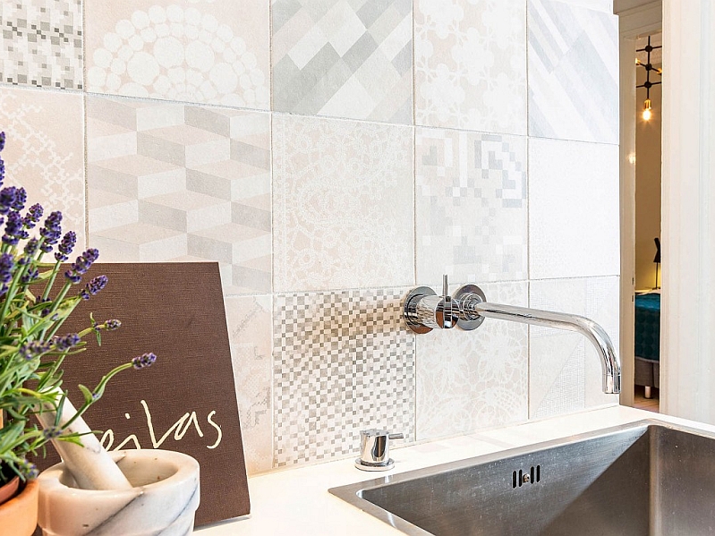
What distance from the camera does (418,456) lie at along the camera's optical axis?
1.08 meters

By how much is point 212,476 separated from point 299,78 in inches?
22.2

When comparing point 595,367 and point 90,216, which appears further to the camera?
point 595,367

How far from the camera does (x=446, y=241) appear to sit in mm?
1167

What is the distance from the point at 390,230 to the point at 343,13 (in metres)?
0.34

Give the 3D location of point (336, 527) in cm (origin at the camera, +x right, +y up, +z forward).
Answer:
(-3, -30, 81)

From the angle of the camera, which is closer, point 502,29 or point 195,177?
point 195,177

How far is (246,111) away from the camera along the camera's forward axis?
0.97 m

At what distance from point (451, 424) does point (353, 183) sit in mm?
446

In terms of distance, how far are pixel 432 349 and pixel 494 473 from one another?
0.22 meters

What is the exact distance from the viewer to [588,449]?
46.1 inches

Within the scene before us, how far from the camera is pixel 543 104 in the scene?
1.28 metres

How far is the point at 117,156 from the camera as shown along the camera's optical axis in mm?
876

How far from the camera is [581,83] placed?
1.33 m

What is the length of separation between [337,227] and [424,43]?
13.6 inches

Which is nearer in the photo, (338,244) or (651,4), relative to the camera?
(338,244)

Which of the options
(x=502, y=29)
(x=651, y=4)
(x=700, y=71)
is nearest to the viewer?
(x=502, y=29)

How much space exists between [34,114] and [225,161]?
24 centimetres

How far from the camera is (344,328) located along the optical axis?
1.06 meters

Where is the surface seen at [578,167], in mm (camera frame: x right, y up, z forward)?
(427, 194, 1335)

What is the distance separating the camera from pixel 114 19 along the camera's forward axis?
2.85 feet

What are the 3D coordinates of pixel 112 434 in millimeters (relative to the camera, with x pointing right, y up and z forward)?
(-280, -190, 792)

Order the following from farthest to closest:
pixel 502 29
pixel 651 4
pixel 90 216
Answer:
pixel 651 4
pixel 502 29
pixel 90 216
